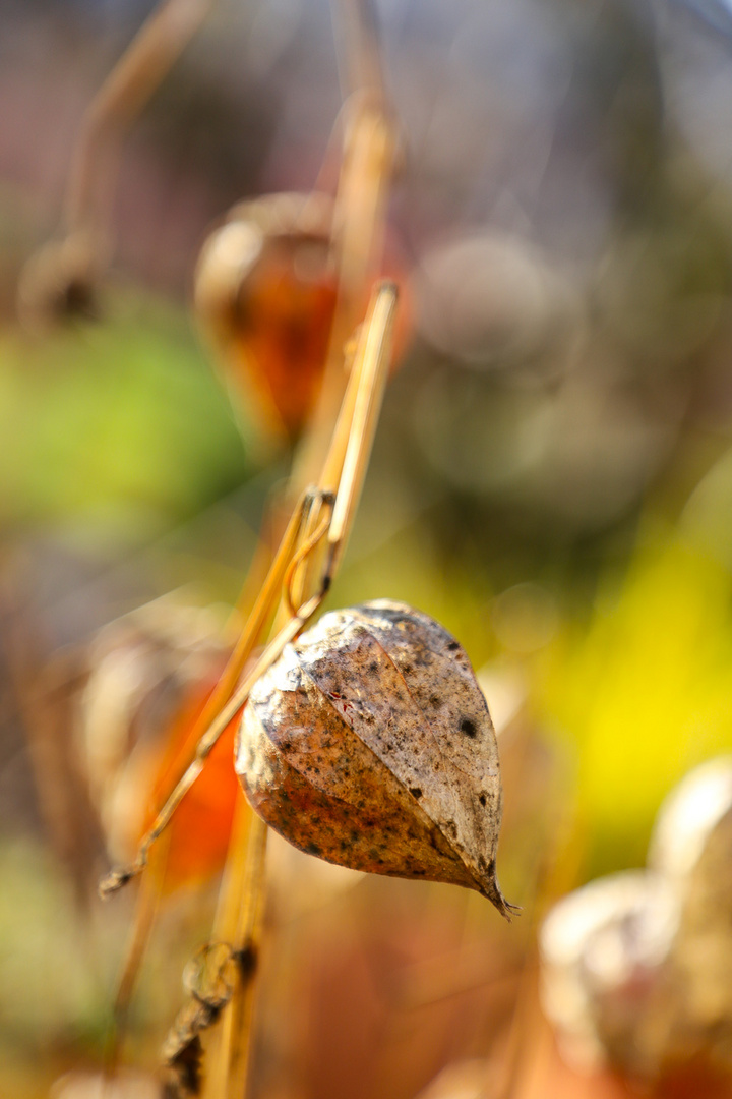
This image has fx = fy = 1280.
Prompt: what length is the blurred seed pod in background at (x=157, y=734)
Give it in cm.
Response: 5.5

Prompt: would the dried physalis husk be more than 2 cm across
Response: Yes.

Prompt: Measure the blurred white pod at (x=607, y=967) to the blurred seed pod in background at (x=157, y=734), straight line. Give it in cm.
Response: 9.7

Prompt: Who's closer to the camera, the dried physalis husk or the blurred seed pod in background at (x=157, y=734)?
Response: dried physalis husk

